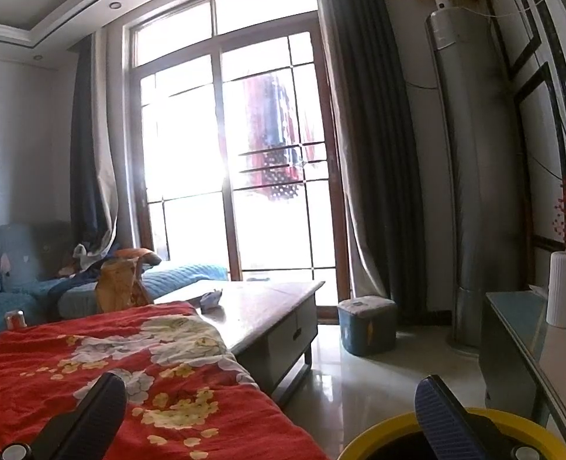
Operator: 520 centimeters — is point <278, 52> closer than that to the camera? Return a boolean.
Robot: true
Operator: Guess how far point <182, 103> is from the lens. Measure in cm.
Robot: Approximately 273 centimeters.
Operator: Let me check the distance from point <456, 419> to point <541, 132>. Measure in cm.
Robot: Best guess: 176 centimeters.
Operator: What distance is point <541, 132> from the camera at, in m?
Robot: I'd say 1.31 meters.
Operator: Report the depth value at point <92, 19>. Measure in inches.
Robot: About 94 inches from the camera.
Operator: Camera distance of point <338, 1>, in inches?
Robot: 75 inches or so.
